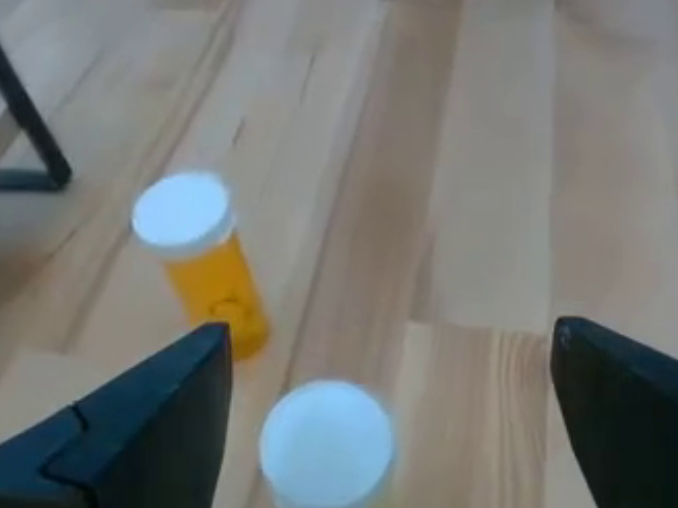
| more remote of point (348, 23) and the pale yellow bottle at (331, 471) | Point (348, 23). |
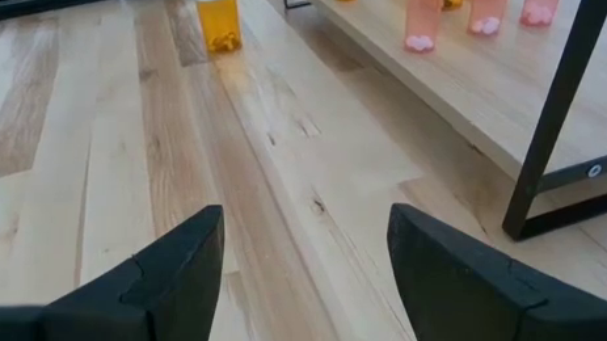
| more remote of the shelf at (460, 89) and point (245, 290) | The shelf at (460, 89). |
